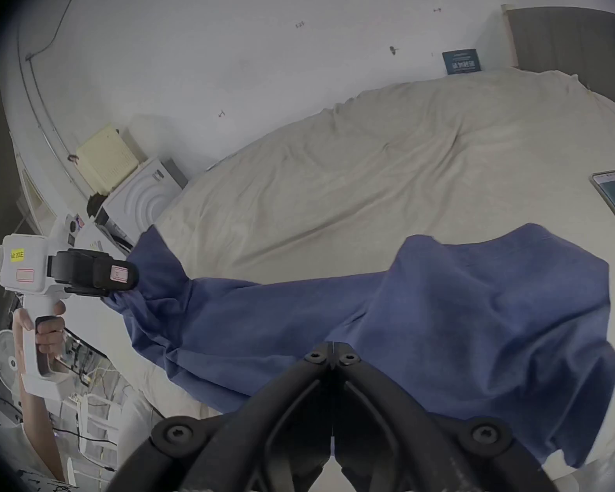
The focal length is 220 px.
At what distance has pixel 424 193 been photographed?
248 mm

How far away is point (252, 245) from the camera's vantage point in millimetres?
356

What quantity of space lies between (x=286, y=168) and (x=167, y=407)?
0.537 meters

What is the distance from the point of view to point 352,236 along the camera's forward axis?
0.871 ft

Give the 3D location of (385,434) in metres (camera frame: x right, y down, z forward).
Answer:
(0.020, 0.054, 0.045)

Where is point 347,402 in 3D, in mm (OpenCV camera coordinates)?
(14, 60, 71)

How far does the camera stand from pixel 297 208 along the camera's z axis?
14.45 inches

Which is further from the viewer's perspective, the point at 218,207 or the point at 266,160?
the point at 266,160

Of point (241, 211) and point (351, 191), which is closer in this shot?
point (351, 191)

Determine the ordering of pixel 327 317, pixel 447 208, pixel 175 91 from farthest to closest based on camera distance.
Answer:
pixel 175 91 → pixel 447 208 → pixel 327 317

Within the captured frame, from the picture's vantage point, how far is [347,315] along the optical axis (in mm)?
175

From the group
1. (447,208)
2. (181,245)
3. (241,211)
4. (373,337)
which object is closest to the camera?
(373,337)

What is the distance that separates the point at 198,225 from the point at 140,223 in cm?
95.8

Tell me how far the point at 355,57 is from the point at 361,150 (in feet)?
2.499

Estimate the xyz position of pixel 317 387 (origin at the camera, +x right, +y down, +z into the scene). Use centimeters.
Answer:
(0.2, 5.2, 7.1)

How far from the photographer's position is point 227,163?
3.358ft

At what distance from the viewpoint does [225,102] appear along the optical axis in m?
1.052

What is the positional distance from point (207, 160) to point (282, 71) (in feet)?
2.628

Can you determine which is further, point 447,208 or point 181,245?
point 181,245

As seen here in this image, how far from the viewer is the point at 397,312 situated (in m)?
0.143

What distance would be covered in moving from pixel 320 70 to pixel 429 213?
1005 millimetres

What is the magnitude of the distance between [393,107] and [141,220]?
57.29 inches

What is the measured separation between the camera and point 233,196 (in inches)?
22.61
